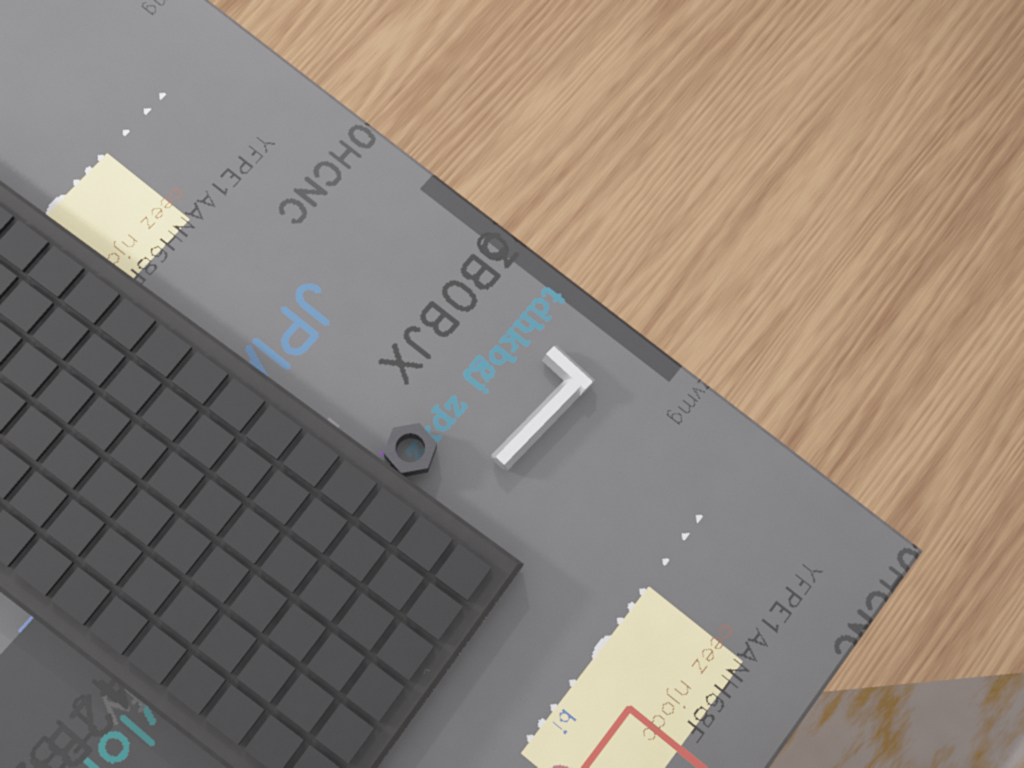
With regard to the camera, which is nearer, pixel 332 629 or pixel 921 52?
pixel 332 629

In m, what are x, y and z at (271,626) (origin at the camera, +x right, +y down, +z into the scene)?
(-0.094, 0.095, 0.507)

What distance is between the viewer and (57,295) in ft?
1.750

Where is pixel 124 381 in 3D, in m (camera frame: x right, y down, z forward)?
(-0.157, -0.001, 0.526)

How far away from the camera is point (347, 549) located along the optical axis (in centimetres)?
51.3

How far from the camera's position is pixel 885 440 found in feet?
5.043

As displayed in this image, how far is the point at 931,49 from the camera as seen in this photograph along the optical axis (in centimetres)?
167.5

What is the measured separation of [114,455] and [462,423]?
141 millimetres

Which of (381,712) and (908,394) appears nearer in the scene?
(381,712)

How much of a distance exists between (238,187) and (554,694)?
0.255 meters

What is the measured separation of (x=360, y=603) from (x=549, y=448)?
0.336ft

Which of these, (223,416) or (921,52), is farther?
(921,52)

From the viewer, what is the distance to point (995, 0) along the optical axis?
1.699 metres

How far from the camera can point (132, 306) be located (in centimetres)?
53.4

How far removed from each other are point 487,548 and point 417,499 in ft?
0.113

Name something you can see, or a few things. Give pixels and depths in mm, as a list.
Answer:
- nut (405, 434): 534 mm

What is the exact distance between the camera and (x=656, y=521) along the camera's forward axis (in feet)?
1.771

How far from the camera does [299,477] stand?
0.522 meters
